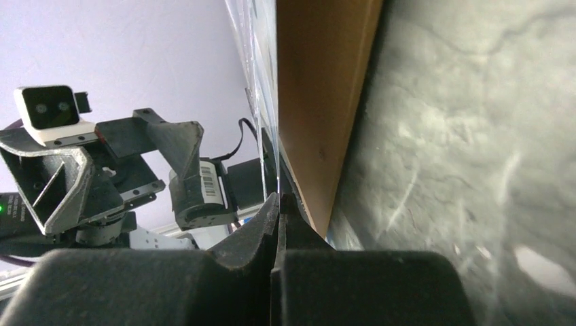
(1) Which sits closer to the camera, the point at (173, 51) or the point at (247, 163), in this frame? Format: JSON
Solution: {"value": "point at (247, 163)"}
(2) Which sits closer to the camera, the point at (195, 34) or the point at (386, 134), in this frame? Format: JSON
Solution: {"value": "point at (386, 134)"}
(3) Which sits closer to the camera, the point at (336, 146) or the point at (189, 267), in this frame? Format: JSON
Solution: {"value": "point at (189, 267)"}
